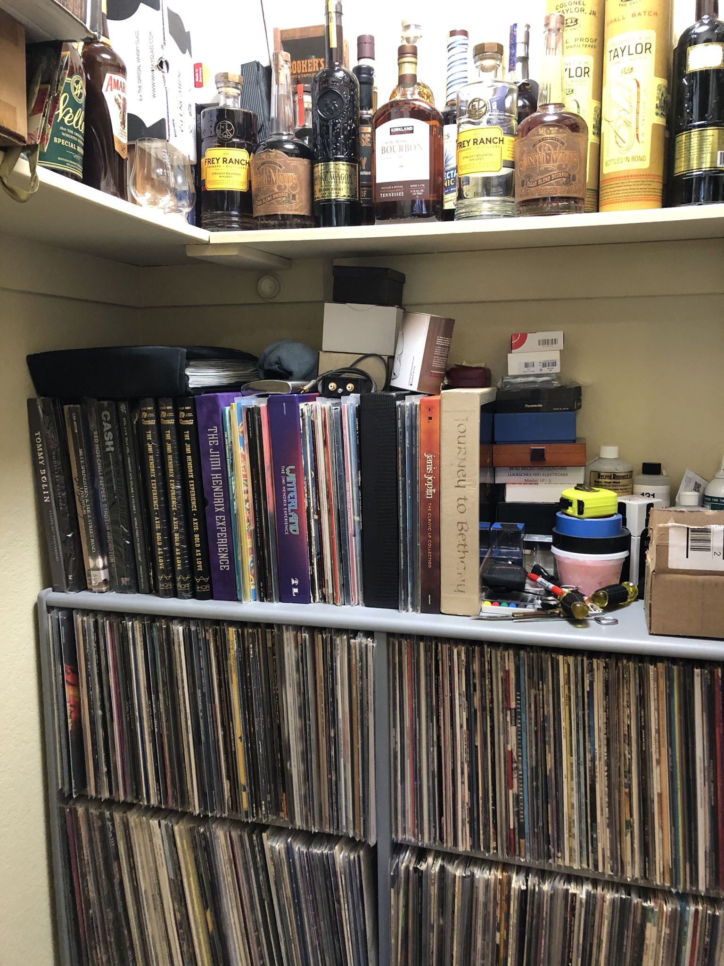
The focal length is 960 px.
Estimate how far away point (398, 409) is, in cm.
144.1
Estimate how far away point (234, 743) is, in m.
1.520
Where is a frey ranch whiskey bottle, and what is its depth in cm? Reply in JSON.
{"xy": [226, 160], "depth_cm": 156.0}
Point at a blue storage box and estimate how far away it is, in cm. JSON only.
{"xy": [535, 427], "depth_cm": 160.7}
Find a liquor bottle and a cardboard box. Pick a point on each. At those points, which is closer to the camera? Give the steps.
Liquor bottle: pixel (551, 141), depth ≈ 139.4 cm
Cardboard box: pixel (360, 328), depth ≈ 162.0 cm
Depths: 139.4 < 162.0
Answer: liquor bottle
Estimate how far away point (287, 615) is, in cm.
146.5
